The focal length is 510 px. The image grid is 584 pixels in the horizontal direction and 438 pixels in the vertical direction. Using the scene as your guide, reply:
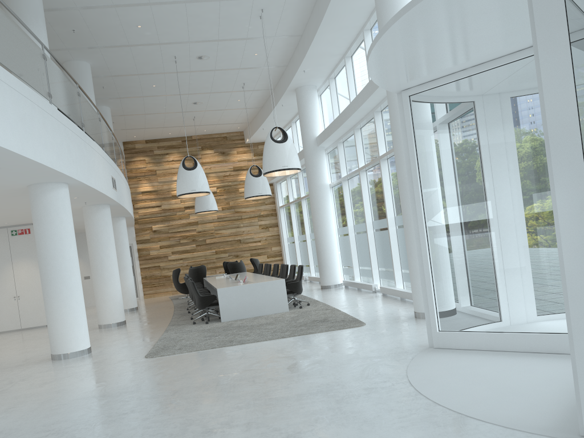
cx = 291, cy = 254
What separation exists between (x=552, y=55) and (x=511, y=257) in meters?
2.79

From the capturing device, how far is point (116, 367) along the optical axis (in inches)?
296

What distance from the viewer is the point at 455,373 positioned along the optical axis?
4.97m

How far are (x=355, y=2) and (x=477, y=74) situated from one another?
5713mm

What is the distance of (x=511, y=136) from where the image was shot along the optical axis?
17.4ft

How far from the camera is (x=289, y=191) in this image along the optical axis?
20750 millimetres

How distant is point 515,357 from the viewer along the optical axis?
5.25 meters

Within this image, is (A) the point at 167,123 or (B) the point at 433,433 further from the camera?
(A) the point at 167,123

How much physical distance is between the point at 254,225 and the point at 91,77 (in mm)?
10597

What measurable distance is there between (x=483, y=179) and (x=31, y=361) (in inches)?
318

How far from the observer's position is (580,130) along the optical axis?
119 inches

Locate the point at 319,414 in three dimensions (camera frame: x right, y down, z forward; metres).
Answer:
(0.23, 1.37, 4.32)

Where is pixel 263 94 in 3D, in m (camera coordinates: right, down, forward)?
(-0.99, -5.47, 17.38)

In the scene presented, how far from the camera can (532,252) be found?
5292 millimetres

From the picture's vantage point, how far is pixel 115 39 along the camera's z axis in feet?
38.2

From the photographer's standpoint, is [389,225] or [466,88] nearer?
[466,88]

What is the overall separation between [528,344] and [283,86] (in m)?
12.3

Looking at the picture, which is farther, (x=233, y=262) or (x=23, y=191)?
(x=233, y=262)

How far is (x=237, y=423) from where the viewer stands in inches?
172

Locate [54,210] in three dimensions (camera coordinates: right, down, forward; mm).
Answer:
(-4149, -766, 8833)

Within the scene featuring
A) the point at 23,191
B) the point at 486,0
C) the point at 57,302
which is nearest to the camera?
the point at 486,0

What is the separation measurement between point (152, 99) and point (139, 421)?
1362 cm

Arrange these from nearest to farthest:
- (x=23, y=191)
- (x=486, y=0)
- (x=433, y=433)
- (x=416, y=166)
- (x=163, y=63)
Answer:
(x=433, y=433), (x=486, y=0), (x=416, y=166), (x=23, y=191), (x=163, y=63)
